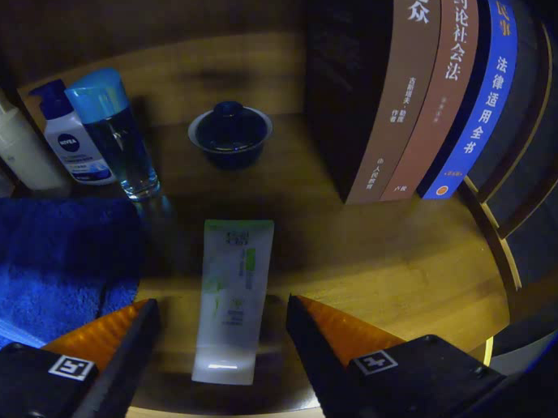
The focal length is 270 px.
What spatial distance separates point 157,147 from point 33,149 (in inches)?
5.66

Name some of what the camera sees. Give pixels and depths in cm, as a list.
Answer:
- white tube [233,299]: 16.5 cm

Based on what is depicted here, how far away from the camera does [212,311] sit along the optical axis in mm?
159

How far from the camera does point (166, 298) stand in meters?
0.172

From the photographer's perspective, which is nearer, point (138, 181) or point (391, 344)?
point (391, 344)

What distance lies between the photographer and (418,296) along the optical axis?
0.182 meters

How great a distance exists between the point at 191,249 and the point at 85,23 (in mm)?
298

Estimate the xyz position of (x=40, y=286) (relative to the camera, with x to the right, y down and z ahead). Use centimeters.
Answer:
(-13.8, 5.8, 10.5)

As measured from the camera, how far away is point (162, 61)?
0.227 m

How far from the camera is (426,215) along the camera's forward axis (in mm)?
233

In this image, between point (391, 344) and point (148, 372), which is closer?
point (391, 344)

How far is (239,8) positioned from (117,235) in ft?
0.888

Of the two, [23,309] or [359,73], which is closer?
[23,309]

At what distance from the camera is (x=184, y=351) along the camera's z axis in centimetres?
14.8

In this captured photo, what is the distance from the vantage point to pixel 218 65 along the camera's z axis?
248 mm

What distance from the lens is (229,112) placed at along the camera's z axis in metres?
0.217

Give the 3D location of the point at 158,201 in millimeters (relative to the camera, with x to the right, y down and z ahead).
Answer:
(-110, -8, 227)

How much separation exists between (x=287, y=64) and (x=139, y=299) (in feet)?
1.011
